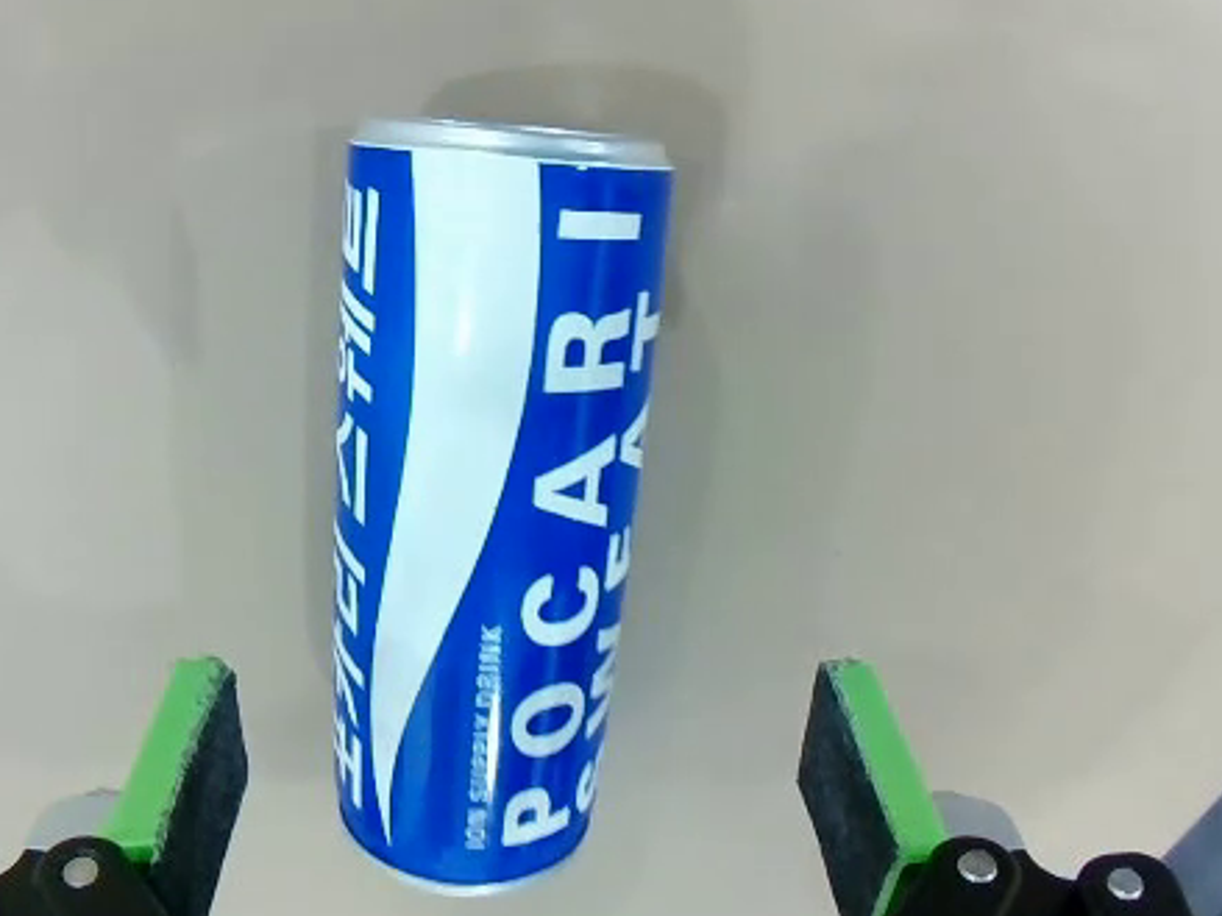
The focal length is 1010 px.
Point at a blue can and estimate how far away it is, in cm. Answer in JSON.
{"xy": [496, 243], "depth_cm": 13.8}
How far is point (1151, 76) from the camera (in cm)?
18.9
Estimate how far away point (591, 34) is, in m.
0.178
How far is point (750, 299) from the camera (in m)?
0.198
